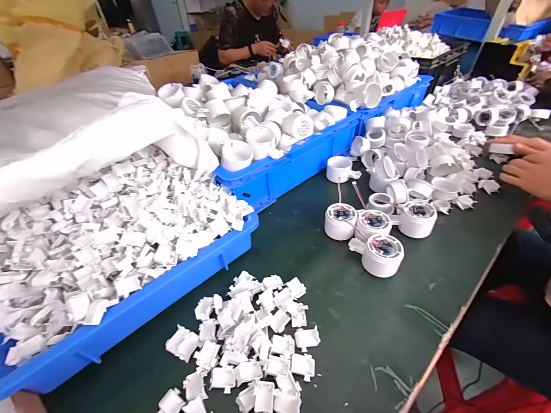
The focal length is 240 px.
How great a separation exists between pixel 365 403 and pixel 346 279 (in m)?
0.165

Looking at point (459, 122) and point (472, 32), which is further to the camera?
point (472, 32)

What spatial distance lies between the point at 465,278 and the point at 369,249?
0.159 metres

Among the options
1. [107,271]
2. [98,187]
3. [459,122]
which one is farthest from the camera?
[459,122]

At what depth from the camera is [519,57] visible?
1.014 meters

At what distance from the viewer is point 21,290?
30.6cm

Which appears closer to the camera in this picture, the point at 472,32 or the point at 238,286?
the point at 238,286

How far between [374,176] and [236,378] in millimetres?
478

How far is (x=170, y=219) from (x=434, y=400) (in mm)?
1004

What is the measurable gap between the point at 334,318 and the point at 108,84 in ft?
2.396

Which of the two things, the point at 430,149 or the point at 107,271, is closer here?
the point at 107,271

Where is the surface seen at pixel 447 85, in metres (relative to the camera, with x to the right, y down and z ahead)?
(0.673, -0.473, 0.952)

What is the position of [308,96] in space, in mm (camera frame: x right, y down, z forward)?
(94, -312, 692)

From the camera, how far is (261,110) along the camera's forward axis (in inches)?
23.91

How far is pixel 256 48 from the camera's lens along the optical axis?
171.4 cm

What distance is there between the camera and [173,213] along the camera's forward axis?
0.394 metres

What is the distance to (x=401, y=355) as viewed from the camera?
323 millimetres

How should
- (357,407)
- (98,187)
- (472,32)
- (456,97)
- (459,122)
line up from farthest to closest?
(472,32), (456,97), (459,122), (98,187), (357,407)

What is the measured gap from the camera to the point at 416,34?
0.929 meters

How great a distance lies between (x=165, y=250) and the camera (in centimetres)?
36.2

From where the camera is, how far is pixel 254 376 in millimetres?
311

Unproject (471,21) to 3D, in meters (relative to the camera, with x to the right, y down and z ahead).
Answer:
(1.205, -1.139, 1.499)

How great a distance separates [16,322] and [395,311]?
50.9 cm
